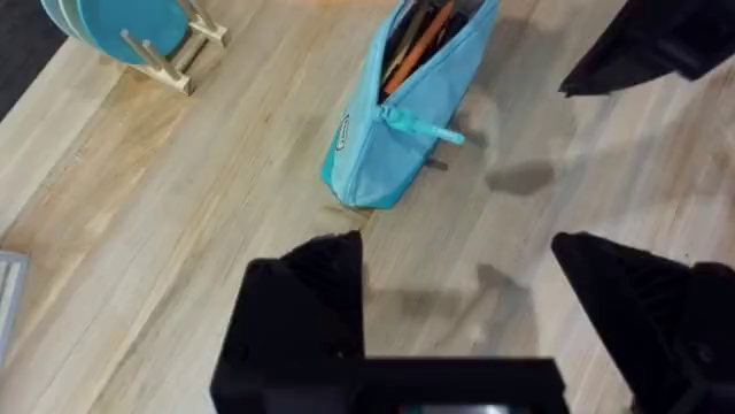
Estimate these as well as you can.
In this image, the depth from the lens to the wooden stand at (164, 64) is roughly 41.2 cm.
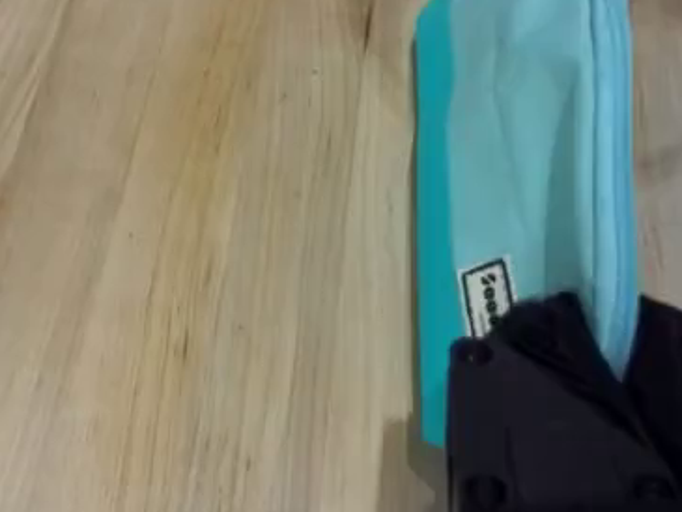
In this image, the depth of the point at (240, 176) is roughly 29.5 cm.
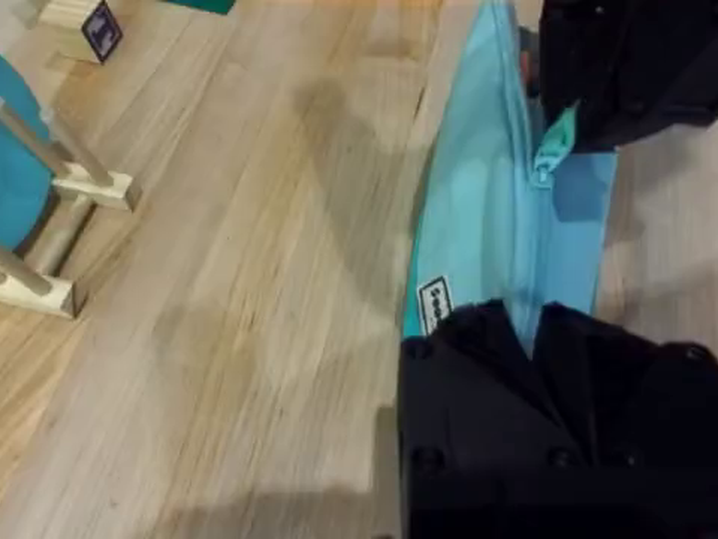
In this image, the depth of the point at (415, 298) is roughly 26.0 cm.
